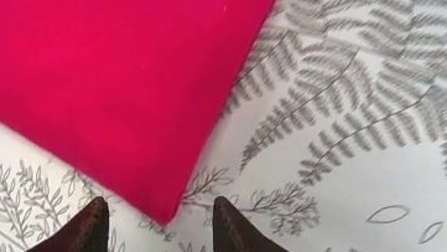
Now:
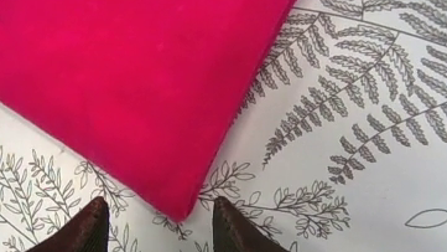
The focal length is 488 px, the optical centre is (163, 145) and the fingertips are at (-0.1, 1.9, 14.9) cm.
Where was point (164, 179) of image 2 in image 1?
[150, 185]
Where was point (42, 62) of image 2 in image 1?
[28, 78]
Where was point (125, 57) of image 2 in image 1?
[109, 73]
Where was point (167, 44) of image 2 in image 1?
[151, 60]
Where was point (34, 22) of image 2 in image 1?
[19, 40]
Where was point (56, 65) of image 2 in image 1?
[42, 80]
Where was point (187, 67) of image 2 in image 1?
[168, 82]
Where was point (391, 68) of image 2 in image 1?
[353, 81]
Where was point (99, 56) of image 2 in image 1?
[84, 72]
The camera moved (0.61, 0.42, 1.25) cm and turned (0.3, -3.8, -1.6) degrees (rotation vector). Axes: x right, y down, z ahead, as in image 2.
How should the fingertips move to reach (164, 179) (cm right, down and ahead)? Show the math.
Match in image 1: (150, 185)
Lens distortion: small
With the camera's turn undone = (150, 185) rotated by (-0.3, 3.8, 1.6) degrees = (181, 188)
Disparity in x = 181 − 164 = 17 px
Pixels from centre = 181 − 163 = 18 px
Depth = (focal length × move right − pixels from centre × move ahead) / disparity = (488 × 0.61 − 18 × 1.25) / 17 = (297.68 − 22.5) / 17 = 275.18 / 17 = 16.2 cm
Right of the camera = (x − centre x) × depth / focal length = (164 − 163) × 16.2 / 488 = 0.0 cm
Down from the camera = (y − centre y) × depth / focal length = (179 − 145) × 16.2 / 488 = 1.1 cm
Offset = (right, down, depth) − fingertips = (0.0, 1.1, 16.2) − (-0.1, 1.9, 14.9) = (0.1, -0.8, 1.3) cm
Between the fingers? maybe
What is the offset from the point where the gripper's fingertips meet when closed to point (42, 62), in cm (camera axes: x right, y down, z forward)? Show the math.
Match in image 1: (28, 78)
Lens distortion: small
With the camera's turn undone = (28, 78) rotated by (-0.3, 3.8, 1.6) degrees = (64, 78)
Disparity in x = 64 − 42 = 22 px
Pixels from centre = 64 − 163 = -99 px
Depth = (focal length × move right − pixels from centre × move ahead) / disparity = (488 × 0.61 − (-99) × 1.25) / 22 = (297.68 − (-123.75)) / 22 = 421.43 / 22 = 19.2 cm
Right of the camera = (x − centre x) × depth / focal length = (42 − 163) × 19.2 / 488 = -4.8 cm
Down from the camera = (y − centre y) × depth / focal length = (62 − 145) × 19.2 / 488 = -3.3 cm
Offset = (right, down, depth) − fingertips = (-4.8, -3.3, 19.2) − (-0.1, 1.9, 14.9) = (-4.7, -5.2, 4.3) cm
Between the fingers? no
